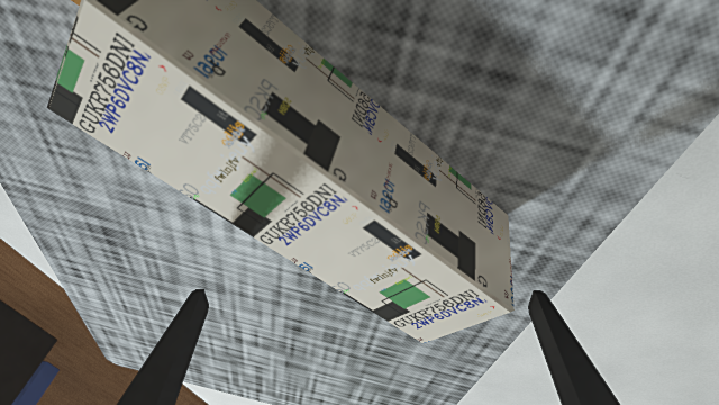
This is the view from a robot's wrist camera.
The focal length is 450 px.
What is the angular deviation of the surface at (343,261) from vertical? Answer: approximately 90 deg
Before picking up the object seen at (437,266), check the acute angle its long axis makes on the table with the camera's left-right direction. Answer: approximately 40 deg
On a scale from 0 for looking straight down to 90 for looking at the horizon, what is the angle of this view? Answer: approximately 46 deg
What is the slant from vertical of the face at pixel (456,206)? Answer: approximately 0 deg
